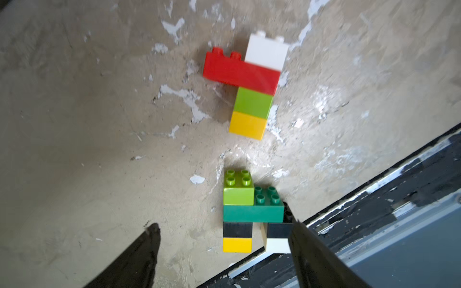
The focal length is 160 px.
Q1. What's the range from the camera to the lime brick at <239, 186>, in inches? A rough figure will do. Write numbers in words.
A1. Seven inches.

Q2. Planning a pinch grasp: is the lime brick at <239, 186> narrower than the 2.8 inches finger gap? Yes or no?
A2. Yes.

